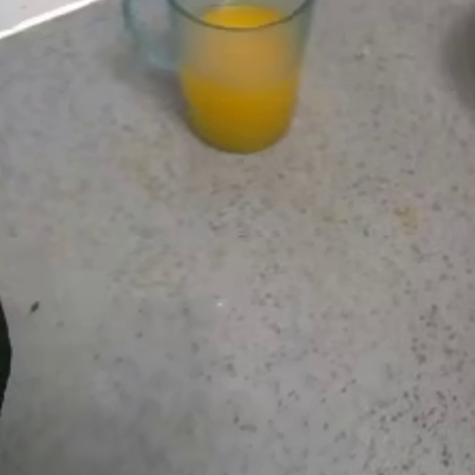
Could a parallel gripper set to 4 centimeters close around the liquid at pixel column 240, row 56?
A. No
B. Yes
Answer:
A
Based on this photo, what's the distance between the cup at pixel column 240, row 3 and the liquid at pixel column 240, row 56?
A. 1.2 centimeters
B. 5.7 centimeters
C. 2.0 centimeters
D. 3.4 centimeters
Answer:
B
